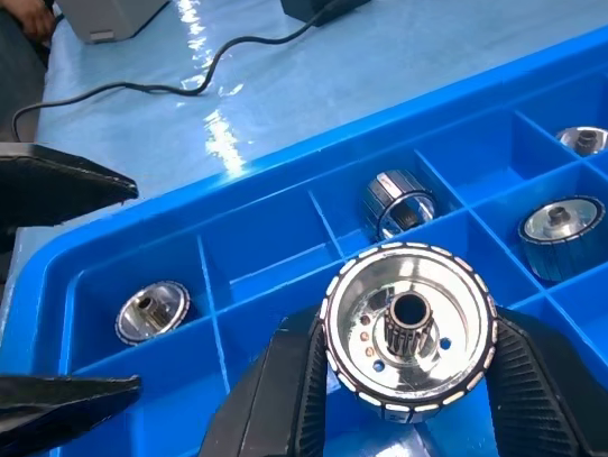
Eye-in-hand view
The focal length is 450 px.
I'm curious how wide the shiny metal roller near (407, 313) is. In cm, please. 3.5 cm or so.
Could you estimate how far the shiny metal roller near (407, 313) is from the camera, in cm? 9.0 cm, roughly.
